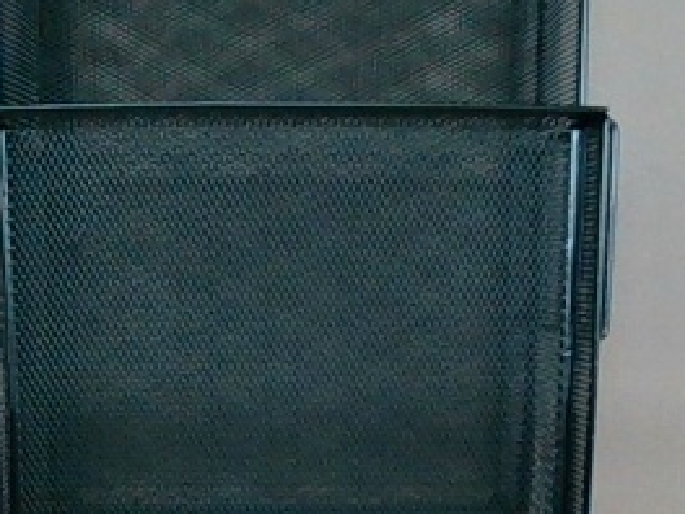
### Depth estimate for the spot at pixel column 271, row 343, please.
55 cm

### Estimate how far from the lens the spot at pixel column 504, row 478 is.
56 cm

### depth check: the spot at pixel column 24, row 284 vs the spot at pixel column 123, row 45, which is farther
the spot at pixel column 123, row 45

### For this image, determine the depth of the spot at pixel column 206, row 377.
55 cm

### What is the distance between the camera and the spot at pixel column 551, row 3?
49 cm

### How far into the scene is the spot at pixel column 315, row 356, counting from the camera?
55 cm

